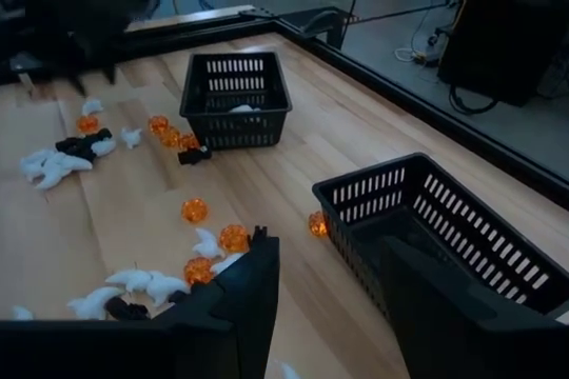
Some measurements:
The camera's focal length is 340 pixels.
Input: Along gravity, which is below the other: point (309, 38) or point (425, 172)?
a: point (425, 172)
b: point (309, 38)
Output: b
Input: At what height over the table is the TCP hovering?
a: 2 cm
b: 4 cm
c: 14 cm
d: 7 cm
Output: c
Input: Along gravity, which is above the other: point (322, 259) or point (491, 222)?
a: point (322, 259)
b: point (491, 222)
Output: b
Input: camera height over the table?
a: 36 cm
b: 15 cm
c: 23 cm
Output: c
